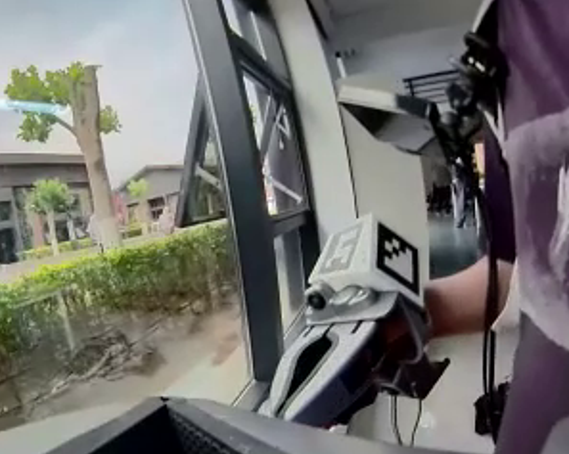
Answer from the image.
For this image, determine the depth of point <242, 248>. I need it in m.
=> 1.025 m
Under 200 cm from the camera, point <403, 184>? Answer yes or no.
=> yes
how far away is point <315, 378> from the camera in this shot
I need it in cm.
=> 20.7 cm
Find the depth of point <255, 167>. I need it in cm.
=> 97.5 cm
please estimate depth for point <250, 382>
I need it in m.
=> 1.048 m
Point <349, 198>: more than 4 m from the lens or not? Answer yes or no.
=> no
